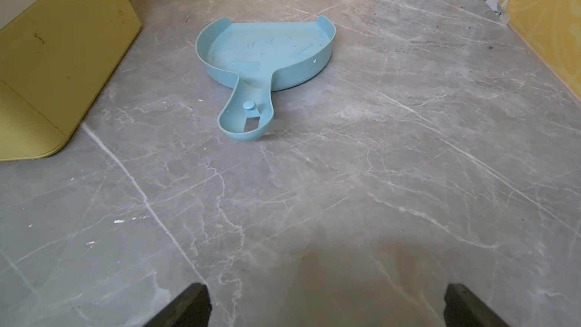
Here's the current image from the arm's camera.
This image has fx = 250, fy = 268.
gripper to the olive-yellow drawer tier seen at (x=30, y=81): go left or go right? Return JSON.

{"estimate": "left"}

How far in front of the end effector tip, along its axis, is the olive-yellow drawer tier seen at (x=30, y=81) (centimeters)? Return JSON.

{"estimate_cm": 12.0}

